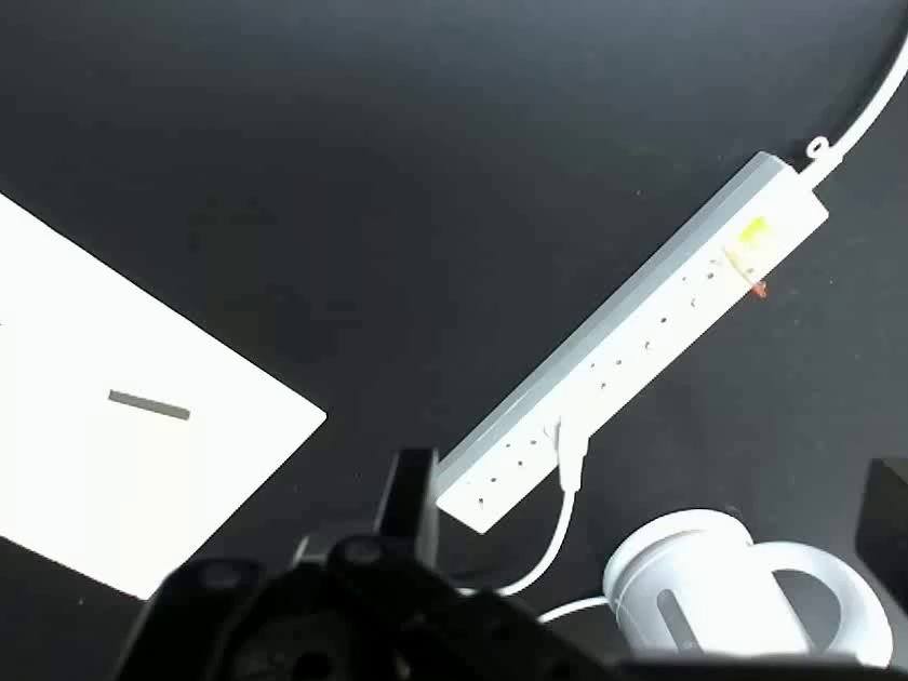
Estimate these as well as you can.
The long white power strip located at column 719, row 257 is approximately 63 mm in width.
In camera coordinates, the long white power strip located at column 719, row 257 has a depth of 518 mm.
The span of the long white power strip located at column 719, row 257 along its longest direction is 338 mm.
